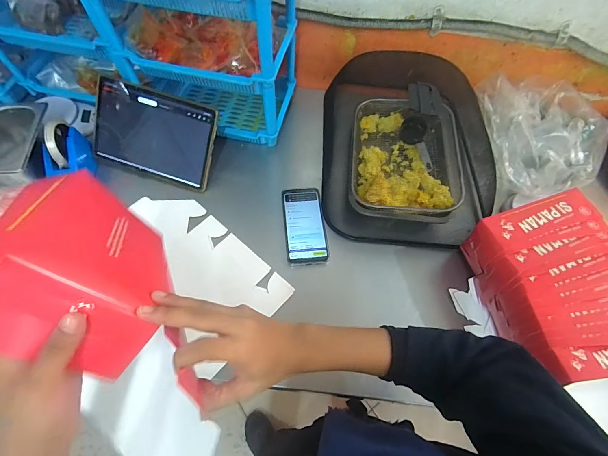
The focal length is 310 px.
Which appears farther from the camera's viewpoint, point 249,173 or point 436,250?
point 249,173

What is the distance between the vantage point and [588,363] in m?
0.391

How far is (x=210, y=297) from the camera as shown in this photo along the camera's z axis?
541 mm

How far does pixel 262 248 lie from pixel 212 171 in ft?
0.734

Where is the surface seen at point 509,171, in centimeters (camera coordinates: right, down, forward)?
(40.2, -11.1, 61.2)

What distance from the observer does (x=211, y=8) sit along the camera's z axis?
48.4 centimetres

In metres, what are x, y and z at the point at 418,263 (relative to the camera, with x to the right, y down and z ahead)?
(0.218, 0.068, 0.596)

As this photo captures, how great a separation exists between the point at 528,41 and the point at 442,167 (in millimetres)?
333

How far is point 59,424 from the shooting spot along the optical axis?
0.228 metres

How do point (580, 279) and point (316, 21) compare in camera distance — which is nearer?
point (580, 279)

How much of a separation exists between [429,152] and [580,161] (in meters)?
0.296

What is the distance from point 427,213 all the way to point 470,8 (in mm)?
467

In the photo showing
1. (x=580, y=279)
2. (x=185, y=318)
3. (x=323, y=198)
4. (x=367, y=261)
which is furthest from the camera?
(x=323, y=198)

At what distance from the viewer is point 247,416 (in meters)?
1.190

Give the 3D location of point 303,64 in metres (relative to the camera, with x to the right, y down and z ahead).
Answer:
(-0.001, -0.429, 0.821)

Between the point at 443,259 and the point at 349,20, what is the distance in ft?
1.901

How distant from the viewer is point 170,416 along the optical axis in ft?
0.939

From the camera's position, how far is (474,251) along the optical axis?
0.546 meters

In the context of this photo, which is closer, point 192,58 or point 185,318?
point 185,318

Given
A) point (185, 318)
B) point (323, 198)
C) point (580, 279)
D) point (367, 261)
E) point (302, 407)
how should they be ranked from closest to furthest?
point (185, 318) → point (580, 279) → point (367, 261) → point (323, 198) → point (302, 407)

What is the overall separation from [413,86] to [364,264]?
1.153 ft

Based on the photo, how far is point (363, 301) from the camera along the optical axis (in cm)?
55.7

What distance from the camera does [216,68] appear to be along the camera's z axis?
611 millimetres
